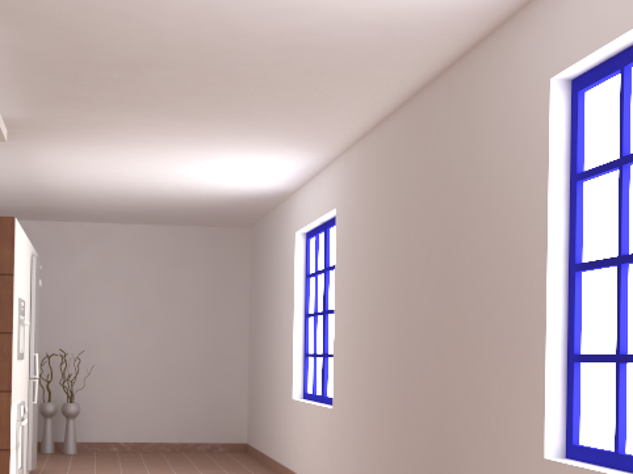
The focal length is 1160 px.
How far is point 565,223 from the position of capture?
4461mm

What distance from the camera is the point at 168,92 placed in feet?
21.0

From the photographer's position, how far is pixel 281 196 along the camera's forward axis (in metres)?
10.4

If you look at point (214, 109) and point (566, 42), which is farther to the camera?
point (214, 109)

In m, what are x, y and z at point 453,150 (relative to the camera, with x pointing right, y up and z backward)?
(0.66, 0.41, -5.67)

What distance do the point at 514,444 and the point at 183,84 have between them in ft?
8.88

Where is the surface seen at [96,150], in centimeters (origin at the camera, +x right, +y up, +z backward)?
(-155, 61, -822)

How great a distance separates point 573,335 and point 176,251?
8847 mm

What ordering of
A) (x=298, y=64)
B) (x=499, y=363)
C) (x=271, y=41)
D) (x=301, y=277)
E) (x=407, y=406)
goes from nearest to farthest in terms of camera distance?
(x=499, y=363), (x=271, y=41), (x=298, y=64), (x=407, y=406), (x=301, y=277)

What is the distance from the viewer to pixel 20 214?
12073 mm

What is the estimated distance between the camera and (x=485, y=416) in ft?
16.5

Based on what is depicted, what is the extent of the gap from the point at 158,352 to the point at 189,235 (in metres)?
1.34

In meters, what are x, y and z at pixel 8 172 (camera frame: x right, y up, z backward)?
(-2.45, 0.51, -9.28)

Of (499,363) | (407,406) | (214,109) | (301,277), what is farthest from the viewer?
(301,277)

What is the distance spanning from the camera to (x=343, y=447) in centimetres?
784

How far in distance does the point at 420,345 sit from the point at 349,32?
5.73 feet

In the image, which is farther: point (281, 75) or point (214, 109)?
point (214, 109)

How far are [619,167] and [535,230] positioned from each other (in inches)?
22.6

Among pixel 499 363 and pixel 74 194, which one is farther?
pixel 74 194

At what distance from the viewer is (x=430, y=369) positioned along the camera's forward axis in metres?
5.89

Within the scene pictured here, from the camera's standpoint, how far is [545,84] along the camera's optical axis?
455 centimetres

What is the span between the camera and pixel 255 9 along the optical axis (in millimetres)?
4886

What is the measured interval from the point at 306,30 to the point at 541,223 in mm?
1414
